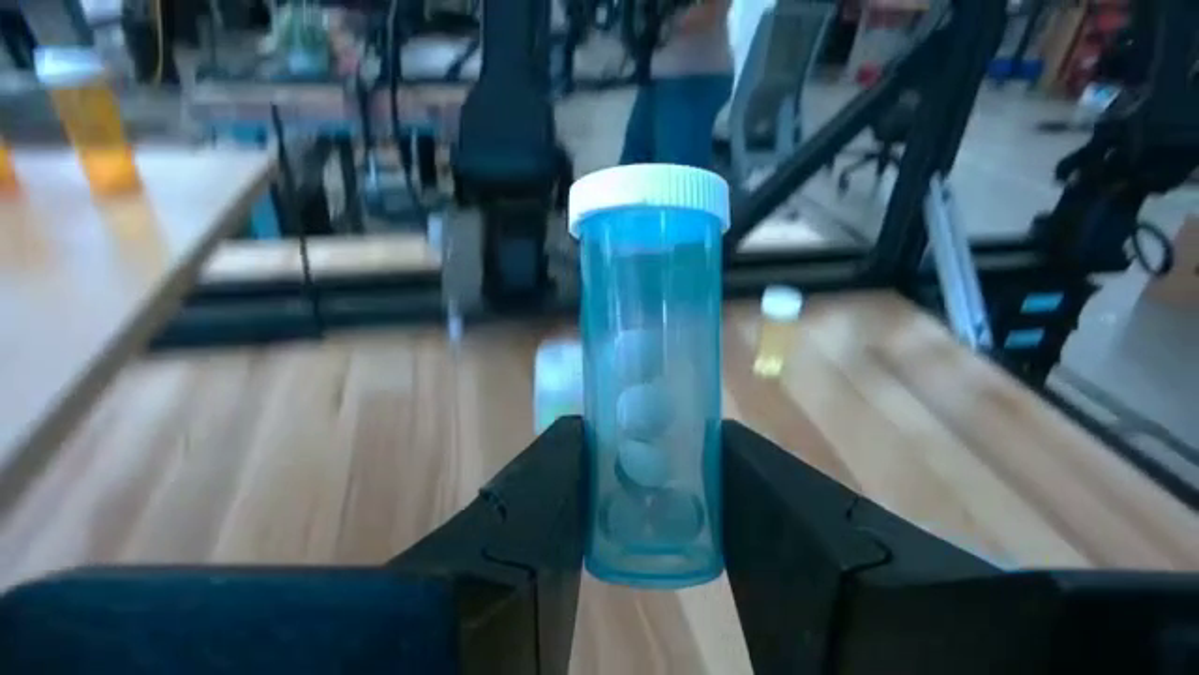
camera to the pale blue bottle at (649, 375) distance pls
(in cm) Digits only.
9.1
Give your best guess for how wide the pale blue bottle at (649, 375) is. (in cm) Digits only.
2.1
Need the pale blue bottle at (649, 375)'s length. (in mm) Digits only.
63
